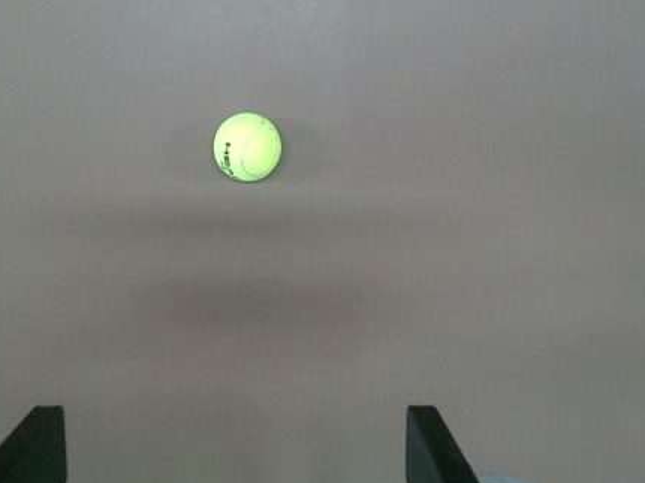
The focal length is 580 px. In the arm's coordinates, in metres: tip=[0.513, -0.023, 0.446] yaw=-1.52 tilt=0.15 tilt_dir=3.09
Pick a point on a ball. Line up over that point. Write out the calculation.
Ball: at (247, 148)
Where the gripper would land: (269, 161)
Gap right in the picture ≈ -0.019 m
Gap up in the picture ≈ 0.015 m
Picture right, in the arm's axes = (cos(yaw), sin(yaw)) = (cos(-1.52), sin(-1.52)) = (0.051, -0.999)
Picture up, in the arm's axes = (-sin(yaw), cos(yaw)) = (0.999, 0.051)
Move = gap right * picture right + gap up * picture up = -0.019 * (0.051, -0.999) + 0.015 * (0.999, 0.051) = (0.014, 0.020) m
Target = tip + move = (0.513, -0.023) + (0.014, 0.020) = (0.527, -0.003) m
Distance to move = sqrt(0.014^2 + 0.020^2) = 0.024 m
Lined up before moving (within 0.02 m)? 0.024 >= 0.02, so no
